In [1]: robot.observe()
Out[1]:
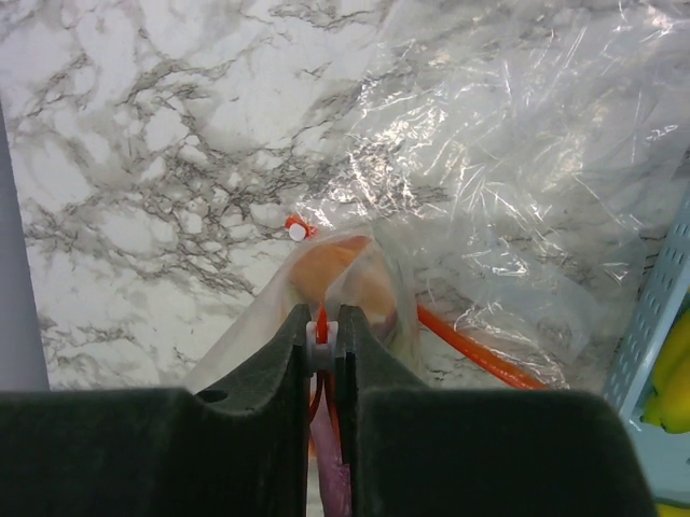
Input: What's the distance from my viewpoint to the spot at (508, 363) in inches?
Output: 12.8 inches
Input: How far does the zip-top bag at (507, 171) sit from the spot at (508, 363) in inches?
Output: 5.7 inches
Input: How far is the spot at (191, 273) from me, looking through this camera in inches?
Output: 17.4 inches
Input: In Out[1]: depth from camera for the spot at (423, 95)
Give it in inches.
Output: 12.5 inches
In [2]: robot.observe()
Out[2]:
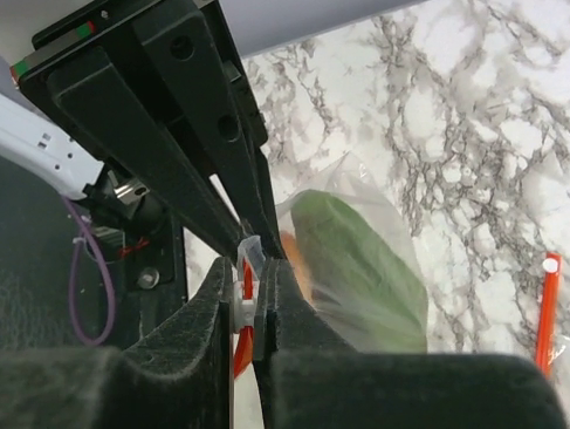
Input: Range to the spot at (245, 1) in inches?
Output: 27.1 inches
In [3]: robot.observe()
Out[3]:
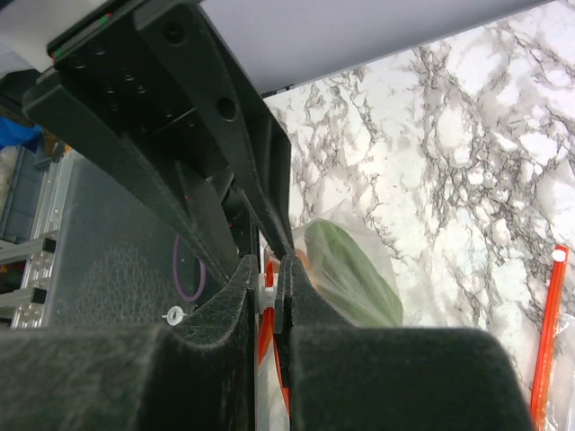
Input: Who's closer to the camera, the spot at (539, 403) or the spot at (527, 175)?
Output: the spot at (539, 403)
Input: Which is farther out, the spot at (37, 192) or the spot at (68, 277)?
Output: the spot at (37, 192)
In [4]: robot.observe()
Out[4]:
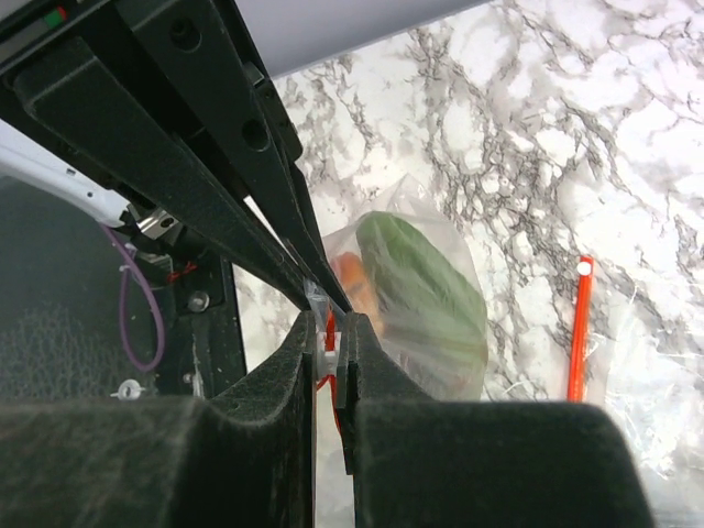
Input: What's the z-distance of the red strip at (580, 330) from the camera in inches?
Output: 18.3 inches
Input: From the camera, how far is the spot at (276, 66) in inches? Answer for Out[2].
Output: 28.1 inches
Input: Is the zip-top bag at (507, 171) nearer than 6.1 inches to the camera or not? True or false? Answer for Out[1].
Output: false
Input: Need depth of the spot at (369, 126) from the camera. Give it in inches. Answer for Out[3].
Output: 24.8 inches
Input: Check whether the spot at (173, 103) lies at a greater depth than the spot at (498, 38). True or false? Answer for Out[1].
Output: true
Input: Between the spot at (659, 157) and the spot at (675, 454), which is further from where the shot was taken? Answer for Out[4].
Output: the spot at (659, 157)
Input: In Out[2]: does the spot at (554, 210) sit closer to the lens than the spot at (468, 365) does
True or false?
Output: false
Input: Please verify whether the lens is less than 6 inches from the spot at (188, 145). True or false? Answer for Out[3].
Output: false
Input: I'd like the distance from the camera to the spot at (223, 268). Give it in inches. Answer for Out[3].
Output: 6.7 inches
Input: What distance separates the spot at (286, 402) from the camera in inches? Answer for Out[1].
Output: 2.7 inches
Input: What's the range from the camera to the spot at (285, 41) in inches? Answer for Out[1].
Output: 14.0 inches
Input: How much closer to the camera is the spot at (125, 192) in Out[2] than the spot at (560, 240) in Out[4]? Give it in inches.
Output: 11.3 inches
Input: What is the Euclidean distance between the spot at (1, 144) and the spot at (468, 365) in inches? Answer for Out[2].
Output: 20.2 inches
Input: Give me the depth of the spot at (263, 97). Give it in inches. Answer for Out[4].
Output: 6.3 inches
